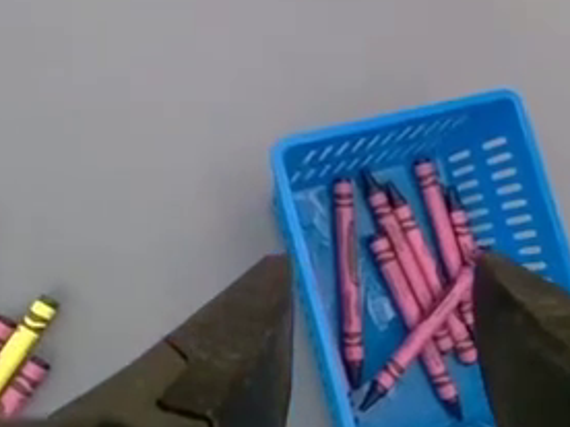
pixel column 69, row 314 depth (from camera)	27.1 cm
distance from pixel column 261, row 302 to the blue basket near column 389, row 141	20.3 cm
range to pixel column 21, row 155	27.4 cm
3D distance between pixel column 327, row 345 and pixel column 434, row 265	8.8 cm
